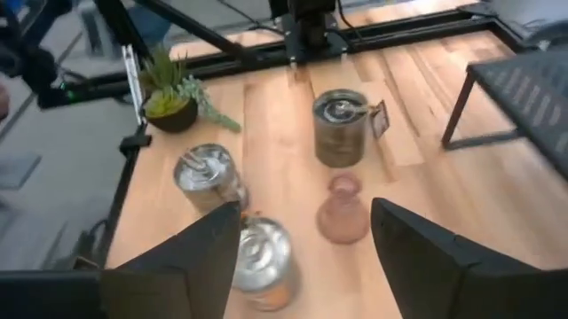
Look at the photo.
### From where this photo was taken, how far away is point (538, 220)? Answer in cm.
about 34.6 cm

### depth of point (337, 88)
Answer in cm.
about 55.5 cm

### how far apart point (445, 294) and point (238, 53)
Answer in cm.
about 60.3 cm

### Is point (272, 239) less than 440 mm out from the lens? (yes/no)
yes

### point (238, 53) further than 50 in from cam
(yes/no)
no

